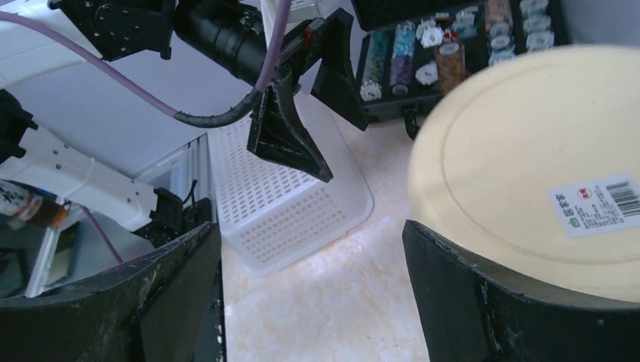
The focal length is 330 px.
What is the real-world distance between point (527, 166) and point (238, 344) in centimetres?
48.3

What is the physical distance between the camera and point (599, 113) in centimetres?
20.9

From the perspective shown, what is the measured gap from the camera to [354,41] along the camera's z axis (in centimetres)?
71.2

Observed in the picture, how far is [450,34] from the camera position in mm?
563

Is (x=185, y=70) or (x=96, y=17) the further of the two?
(x=185, y=70)

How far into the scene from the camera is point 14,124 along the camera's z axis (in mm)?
390

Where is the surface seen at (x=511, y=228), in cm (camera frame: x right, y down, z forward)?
(11.4, 2.7, 19.4)

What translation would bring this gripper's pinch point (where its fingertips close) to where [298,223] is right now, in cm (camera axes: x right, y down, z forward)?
(-3.0, 4.2, 36.1)

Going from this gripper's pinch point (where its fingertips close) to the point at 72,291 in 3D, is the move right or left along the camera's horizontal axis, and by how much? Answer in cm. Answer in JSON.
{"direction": "left", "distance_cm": 5.2}

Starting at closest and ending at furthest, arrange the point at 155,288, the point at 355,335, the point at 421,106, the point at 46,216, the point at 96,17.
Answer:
the point at 155,288 < the point at 96,17 < the point at 355,335 < the point at 421,106 < the point at 46,216

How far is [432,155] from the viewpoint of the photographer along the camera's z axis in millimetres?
242

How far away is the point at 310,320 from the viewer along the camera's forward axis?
1.580 feet

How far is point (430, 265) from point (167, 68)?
721 millimetres

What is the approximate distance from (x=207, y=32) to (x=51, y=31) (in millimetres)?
125

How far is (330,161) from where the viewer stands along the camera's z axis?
51.0cm

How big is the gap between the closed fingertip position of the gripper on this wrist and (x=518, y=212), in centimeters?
13.3

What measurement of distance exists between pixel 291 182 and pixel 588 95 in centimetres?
35.9

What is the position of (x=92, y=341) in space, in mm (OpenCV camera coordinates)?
(-45, 32, 64)

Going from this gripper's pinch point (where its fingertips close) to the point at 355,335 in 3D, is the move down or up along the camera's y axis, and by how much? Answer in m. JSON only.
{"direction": "down", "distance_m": 0.189}

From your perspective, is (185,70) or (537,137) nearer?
(537,137)

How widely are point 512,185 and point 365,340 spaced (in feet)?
1.040

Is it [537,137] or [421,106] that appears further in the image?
[421,106]

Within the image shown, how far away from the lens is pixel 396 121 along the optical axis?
1.945 ft

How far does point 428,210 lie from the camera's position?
22.6cm

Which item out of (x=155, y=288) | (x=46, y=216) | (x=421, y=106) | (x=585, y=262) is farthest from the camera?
(x=46, y=216)

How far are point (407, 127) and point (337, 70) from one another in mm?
238

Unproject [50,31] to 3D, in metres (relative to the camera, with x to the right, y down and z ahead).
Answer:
(-0.226, -0.128, 0.270)
